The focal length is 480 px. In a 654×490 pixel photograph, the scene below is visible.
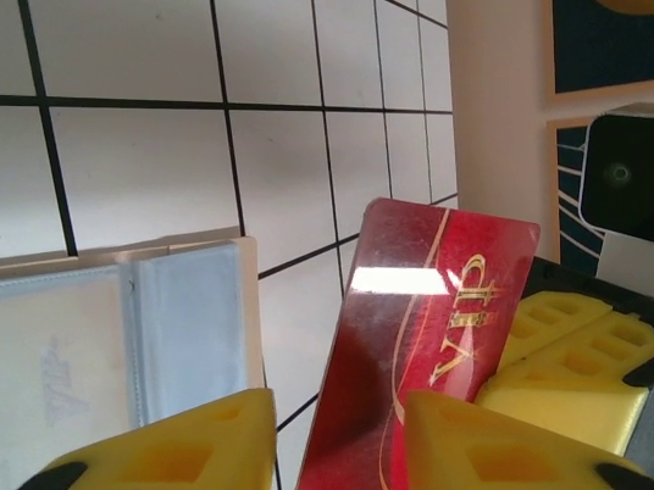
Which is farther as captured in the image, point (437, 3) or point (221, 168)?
point (437, 3)

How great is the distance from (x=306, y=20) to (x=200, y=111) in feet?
0.412

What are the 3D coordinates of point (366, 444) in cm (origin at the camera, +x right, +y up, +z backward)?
(0.8, -4.0, -9.7)

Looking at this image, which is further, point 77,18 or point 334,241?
point 334,241

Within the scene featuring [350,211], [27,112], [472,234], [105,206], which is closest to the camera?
[472,234]

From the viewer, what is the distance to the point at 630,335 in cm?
13.5

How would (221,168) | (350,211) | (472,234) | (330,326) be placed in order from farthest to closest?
1. (350,211)
2. (330,326)
3. (221,168)
4. (472,234)

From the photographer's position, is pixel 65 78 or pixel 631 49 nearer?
pixel 65 78

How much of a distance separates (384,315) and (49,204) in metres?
0.155

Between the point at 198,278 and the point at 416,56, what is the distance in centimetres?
36.0

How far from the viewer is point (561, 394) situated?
0.111m

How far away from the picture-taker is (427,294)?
0.093m

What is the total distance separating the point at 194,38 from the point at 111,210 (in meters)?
0.101

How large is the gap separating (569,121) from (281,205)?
16.75 inches

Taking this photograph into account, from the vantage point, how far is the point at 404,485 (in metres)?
0.108

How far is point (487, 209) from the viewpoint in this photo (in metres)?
0.624

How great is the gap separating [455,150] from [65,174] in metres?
0.522

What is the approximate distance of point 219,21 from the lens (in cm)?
25.8

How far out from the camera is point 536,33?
1.833ft

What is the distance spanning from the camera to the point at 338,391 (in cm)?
8.9

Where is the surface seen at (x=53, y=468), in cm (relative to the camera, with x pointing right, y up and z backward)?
(-3.7, -3.0, -6.5)

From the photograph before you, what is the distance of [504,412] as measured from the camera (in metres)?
0.113

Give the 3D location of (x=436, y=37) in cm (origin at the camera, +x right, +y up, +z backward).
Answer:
(12.4, 23.5, -53.7)
